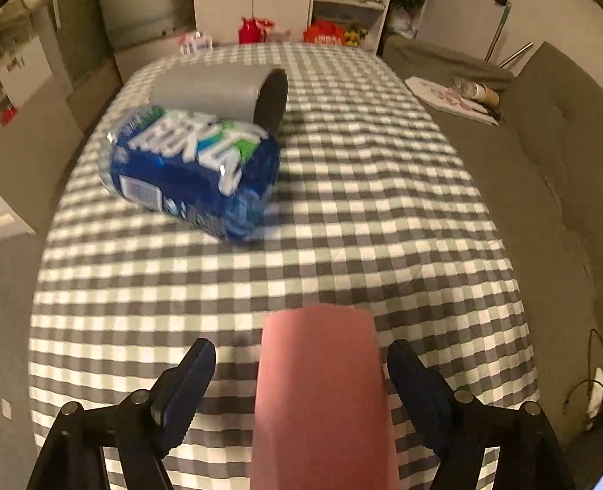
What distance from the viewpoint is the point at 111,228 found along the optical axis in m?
0.166

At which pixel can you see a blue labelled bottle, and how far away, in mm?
(188,174), 118 mm

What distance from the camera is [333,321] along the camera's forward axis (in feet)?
0.329

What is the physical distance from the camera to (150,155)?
120 mm

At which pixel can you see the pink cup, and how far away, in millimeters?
[324,417], 77 millimeters

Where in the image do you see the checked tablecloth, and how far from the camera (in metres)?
[354, 218], 0.183 metres

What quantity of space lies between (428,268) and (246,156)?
5.23 inches

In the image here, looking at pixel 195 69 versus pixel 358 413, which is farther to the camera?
pixel 195 69

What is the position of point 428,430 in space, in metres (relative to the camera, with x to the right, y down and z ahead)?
(0.041, 0.058, 0.063)

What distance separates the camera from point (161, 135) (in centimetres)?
12.3

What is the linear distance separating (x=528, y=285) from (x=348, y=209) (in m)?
0.495

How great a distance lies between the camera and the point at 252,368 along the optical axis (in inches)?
5.18

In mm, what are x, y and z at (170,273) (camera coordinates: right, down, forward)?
(-82, 17, 154)

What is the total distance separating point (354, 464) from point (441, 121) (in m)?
0.808

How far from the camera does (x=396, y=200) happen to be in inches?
7.57

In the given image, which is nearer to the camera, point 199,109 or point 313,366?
point 313,366

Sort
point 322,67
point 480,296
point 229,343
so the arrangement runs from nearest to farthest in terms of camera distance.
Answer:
point 229,343
point 480,296
point 322,67

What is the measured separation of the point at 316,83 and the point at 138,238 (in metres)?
0.254

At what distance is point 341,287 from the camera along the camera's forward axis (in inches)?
6.22

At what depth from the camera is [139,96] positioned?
0.261m

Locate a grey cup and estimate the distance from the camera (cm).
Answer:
(223, 90), 15.6 cm
